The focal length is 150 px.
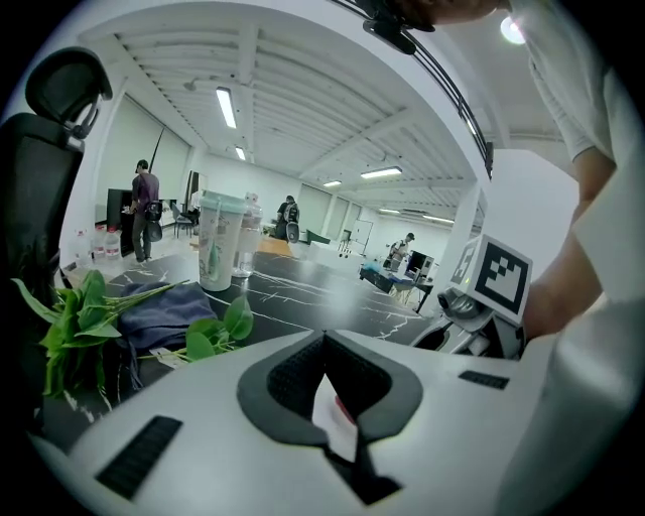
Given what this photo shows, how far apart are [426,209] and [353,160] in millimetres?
2997

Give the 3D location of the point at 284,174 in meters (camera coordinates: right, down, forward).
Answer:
(-1.479, -3.239, 5.429)

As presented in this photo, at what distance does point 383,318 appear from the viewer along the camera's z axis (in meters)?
0.381

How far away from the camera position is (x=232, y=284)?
0.323m

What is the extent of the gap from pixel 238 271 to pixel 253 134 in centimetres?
437.8

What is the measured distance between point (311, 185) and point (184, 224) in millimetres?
4330

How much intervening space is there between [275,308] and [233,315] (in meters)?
0.129

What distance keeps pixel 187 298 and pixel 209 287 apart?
61 mm

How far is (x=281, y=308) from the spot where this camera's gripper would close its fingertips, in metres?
0.223

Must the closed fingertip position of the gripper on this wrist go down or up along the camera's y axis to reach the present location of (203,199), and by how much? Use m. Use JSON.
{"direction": "up", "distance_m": 0.157}

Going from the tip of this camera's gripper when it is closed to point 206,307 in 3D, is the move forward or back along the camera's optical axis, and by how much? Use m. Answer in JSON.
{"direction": "forward", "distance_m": 0.093}

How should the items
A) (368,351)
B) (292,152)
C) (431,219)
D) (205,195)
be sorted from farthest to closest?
(431,219)
(292,152)
(205,195)
(368,351)

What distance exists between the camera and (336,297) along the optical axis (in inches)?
16.85

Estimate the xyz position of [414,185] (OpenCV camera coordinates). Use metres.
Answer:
(2.301, -1.797, 3.267)

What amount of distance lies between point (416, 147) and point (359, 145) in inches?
44.86

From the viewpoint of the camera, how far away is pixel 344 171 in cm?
435.1

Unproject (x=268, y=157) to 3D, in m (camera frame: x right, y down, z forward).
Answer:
(-1.861, -3.450, 4.539)

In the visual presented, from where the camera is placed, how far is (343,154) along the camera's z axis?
10.121 ft

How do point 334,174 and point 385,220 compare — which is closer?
point 334,174

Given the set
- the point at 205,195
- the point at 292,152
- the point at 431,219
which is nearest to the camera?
the point at 205,195

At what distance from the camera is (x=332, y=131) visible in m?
2.420

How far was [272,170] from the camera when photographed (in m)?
5.255

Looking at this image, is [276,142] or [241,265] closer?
[241,265]

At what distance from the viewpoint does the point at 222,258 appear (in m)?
0.263

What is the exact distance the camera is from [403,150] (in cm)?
229.7

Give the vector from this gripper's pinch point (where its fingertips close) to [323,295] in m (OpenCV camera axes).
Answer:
(-0.007, 0.053, 0.305)
